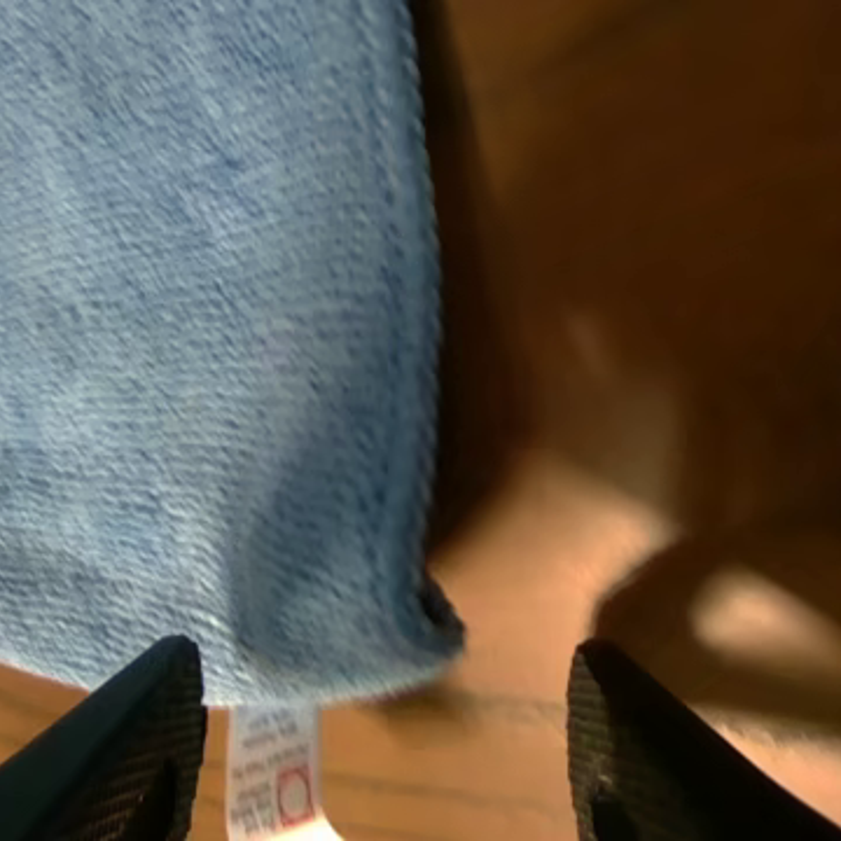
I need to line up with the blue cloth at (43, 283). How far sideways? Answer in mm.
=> Left 53 mm.
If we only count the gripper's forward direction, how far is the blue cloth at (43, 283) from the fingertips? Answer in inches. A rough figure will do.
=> ~2 in.
